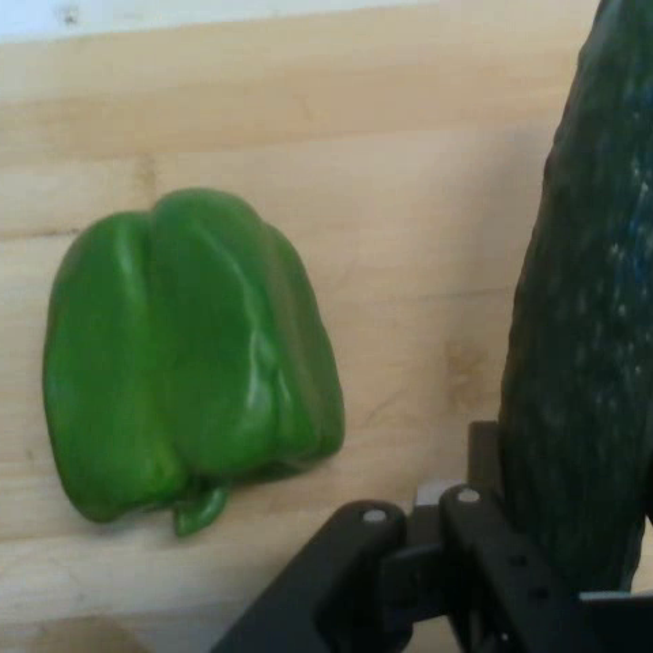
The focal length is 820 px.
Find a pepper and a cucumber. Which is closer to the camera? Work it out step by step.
Pepper: pixel (192, 380), depth ~ 20.0 cm
Cucumber: pixel (645, 150), depth ~ 14.2 cm
Compare the depths: 14.2 < 20.0
Answer: cucumber
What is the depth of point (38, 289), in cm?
26.8
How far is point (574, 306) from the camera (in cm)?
15.0
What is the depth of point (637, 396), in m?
0.152
